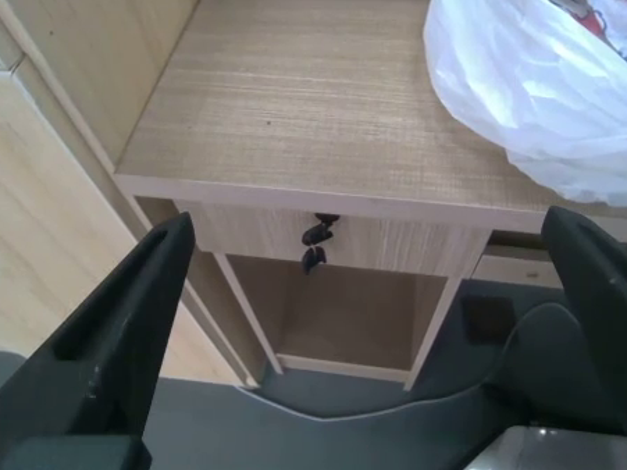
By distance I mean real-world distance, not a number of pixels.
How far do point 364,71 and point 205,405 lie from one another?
2.476 feet

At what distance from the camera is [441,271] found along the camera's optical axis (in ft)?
1.481

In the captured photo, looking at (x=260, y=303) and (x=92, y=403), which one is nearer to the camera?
(x=92, y=403)

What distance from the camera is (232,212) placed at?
40.9 cm

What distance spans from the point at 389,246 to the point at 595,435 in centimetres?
72.6

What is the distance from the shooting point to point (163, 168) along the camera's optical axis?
1.207 ft

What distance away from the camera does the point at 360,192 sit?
343 millimetres

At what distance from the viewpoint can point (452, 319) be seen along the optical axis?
987 mm

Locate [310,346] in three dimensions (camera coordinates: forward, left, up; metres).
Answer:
(0.857, 0.006, -0.212)

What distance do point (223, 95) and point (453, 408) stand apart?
0.757 metres

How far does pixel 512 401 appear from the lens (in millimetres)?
885

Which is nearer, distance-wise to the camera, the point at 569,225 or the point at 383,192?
the point at 569,225

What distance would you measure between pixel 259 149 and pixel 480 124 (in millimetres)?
170

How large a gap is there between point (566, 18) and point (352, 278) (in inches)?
27.61

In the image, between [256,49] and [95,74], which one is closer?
[95,74]

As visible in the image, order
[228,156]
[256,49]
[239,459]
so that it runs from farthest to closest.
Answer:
[239,459] > [256,49] > [228,156]

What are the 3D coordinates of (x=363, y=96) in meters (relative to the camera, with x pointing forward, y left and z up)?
(0.399, -0.044, 0.120)

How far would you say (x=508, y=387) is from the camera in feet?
2.953

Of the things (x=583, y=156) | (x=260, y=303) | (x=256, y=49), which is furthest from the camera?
(x=260, y=303)

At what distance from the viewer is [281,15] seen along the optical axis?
0.469 m

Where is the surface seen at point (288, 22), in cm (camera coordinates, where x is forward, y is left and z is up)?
(46.3, 2.5, 21.4)

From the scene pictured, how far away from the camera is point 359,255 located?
443mm

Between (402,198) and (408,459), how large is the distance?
2.248ft
